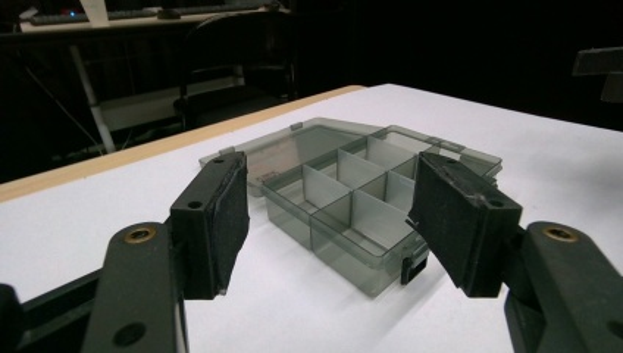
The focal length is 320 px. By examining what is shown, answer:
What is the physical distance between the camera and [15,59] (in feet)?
4.145

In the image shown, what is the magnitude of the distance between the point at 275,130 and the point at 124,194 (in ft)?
0.747

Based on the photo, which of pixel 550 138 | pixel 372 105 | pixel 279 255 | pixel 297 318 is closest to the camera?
pixel 297 318

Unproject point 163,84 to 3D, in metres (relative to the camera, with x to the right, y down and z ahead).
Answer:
(-0.767, -0.478, 1.648)

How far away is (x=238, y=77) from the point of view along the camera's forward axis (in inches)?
71.59

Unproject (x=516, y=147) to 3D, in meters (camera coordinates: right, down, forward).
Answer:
(0.275, -0.039, 0.426)

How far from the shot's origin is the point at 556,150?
415 mm

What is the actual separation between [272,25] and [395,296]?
1074 mm

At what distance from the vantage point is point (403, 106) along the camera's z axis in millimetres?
574

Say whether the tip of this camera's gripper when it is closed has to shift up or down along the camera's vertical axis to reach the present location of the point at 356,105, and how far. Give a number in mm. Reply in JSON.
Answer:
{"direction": "up", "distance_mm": 132}

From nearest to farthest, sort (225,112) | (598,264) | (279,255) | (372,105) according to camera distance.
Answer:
(598,264)
(279,255)
(372,105)
(225,112)

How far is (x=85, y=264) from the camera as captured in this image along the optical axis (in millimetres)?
255

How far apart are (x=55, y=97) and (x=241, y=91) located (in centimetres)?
80.1

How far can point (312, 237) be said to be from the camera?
25.2 centimetres

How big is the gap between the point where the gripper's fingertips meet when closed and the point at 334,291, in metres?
0.142

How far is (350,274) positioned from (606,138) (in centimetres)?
45.3

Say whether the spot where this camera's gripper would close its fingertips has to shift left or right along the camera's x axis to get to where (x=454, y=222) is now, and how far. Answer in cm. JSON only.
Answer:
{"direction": "right", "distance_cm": 2.9}

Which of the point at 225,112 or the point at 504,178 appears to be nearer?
the point at 504,178

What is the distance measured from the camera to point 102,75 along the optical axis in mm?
1446

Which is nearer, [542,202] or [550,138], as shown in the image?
[542,202]

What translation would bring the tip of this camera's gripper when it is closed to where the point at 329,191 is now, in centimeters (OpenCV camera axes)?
(0.7, 1.2, 18.0)

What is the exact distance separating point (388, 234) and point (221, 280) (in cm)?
19.3

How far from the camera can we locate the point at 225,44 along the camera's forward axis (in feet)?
3.454

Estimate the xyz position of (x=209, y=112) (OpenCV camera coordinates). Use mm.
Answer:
(-383, -241, 1195)

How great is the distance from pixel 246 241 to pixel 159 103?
63.67 inches

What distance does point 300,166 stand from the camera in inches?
12.15

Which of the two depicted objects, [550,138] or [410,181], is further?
[550,138]
